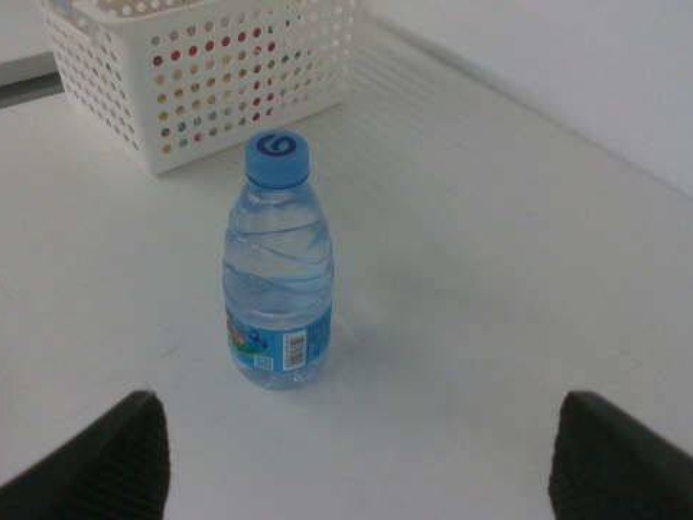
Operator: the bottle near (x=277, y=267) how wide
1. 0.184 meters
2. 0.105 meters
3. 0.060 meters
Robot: 3.
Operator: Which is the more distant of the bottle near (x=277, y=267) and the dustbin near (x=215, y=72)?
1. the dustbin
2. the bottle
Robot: 1.
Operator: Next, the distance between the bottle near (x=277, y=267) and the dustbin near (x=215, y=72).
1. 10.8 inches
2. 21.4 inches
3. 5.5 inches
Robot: 1.
